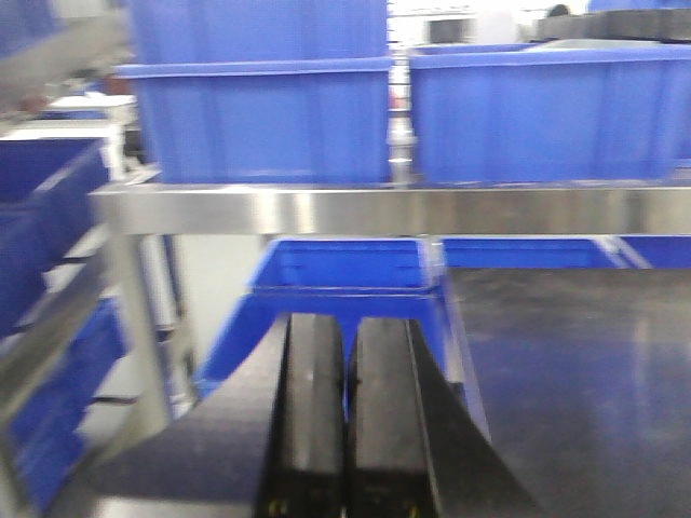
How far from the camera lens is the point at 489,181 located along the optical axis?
0.709m

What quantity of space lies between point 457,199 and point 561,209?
0.410 feet

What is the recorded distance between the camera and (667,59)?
64.0 cm

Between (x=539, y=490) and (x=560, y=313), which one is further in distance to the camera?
(x=560, y=313)

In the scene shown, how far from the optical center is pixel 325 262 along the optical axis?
150.1 cm

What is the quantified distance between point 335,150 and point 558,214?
293 mm

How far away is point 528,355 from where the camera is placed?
1.638 feet

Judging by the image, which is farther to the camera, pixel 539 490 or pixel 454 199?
pixel 454 199

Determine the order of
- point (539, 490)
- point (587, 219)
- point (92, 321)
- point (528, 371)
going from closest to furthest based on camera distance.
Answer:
point (539, 490) < point (528, 371) < point (587, 219) < point (92, 321)

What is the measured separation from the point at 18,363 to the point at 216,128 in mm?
583

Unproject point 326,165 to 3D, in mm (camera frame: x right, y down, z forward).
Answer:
(-8, -95, 723)

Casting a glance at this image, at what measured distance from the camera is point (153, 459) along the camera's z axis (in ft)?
0.215

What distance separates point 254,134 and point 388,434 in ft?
2.201

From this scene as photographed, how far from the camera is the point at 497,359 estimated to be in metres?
0.494

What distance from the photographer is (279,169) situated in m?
0.733

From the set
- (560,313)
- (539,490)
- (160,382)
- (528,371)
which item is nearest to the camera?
(539,490)

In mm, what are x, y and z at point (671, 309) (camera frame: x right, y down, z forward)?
(354, 77, 560)

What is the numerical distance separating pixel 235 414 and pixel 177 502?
21 mm

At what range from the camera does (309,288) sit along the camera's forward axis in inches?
46.25

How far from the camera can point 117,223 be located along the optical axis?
2.334ft

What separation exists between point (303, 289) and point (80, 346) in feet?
1.869

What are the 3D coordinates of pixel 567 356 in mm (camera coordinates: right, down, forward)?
(216, 112, 493)

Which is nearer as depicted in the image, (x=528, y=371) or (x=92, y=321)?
(x=528, y=371)
